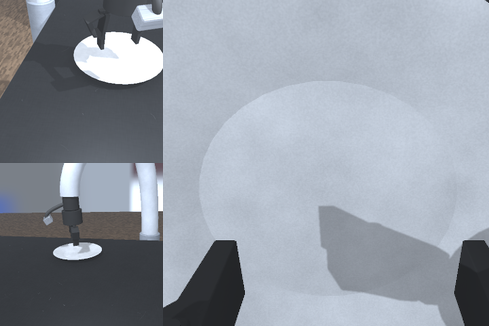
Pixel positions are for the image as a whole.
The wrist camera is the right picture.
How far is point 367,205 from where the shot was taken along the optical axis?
0.524 ft

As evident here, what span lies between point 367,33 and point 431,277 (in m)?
0.117

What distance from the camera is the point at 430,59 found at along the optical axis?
12.2cm

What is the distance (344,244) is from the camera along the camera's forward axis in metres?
0.170

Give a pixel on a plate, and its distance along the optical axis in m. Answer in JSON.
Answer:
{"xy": [323, 152], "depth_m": 0.148}

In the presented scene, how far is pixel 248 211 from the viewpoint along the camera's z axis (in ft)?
0.535

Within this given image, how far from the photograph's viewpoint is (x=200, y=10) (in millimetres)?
114

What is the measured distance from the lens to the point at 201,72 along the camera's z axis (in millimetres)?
127

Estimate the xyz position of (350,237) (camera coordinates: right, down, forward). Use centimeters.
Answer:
(1.1, 3.3, 16.8)

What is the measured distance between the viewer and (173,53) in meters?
0.122

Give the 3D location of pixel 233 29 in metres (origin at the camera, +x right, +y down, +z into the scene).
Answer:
(-0.029, -0.042, 0.118)

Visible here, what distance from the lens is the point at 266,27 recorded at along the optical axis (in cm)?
11.8

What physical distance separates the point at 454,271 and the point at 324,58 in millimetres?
114
